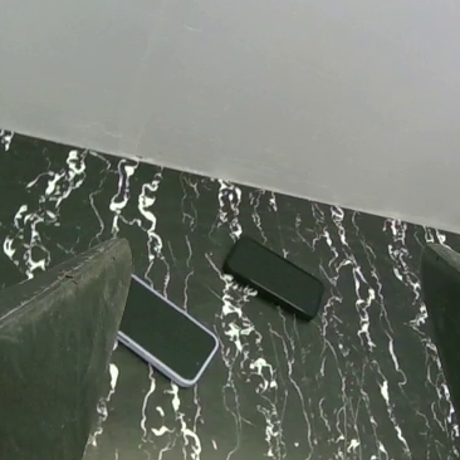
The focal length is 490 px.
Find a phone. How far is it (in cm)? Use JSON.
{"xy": [157, 328], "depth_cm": 58.9}
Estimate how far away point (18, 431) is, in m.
0.087
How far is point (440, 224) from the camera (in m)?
1.021
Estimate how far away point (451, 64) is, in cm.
72.8
